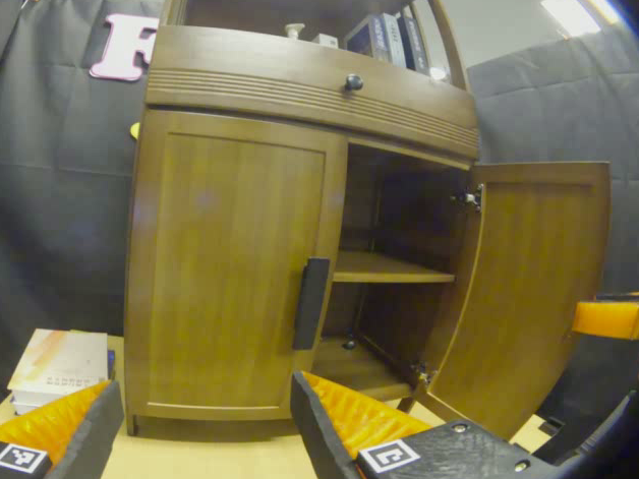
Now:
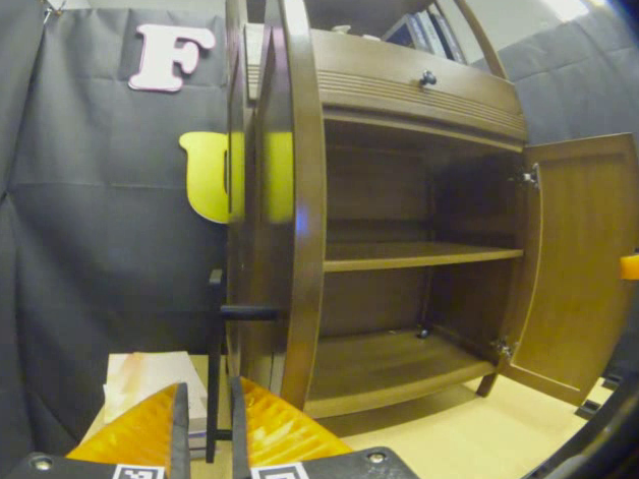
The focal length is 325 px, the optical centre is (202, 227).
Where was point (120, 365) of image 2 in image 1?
[41, 340]
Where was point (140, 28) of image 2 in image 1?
[110, 18]
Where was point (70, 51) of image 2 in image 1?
[40, 38]
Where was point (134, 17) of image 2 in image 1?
[107, 6]
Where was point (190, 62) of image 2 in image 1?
[150, 53]
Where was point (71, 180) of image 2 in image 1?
[24, 162]
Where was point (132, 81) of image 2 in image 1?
[93, 69]
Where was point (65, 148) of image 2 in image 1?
[22, 132]
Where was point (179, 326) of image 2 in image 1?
[112, 309]
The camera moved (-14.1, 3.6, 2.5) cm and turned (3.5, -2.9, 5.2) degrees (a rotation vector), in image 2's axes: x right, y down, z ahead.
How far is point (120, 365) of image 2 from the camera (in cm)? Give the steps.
In image 1: (41, 340)
Lens distortion: too large to triangulate
Estimated depth ≈ 55.9 cm
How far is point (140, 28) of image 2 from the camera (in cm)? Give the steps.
In image 1: (110, 18)
Lens distortion: too large to triangulate
Estimated depth ≈ 98.9 cm
